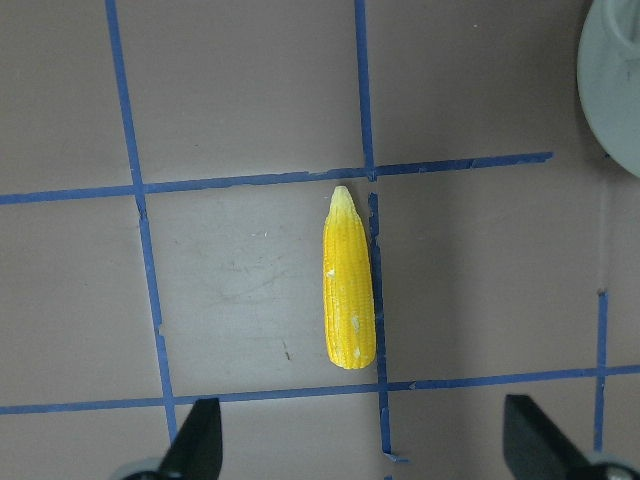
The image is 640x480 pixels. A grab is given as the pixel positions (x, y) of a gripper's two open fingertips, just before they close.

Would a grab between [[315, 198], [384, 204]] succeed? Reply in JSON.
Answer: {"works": false, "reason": "off_balance"}

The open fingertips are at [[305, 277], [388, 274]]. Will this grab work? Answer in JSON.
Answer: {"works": true}

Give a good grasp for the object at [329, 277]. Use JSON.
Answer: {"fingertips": [[313, 277], [381, 274]]}

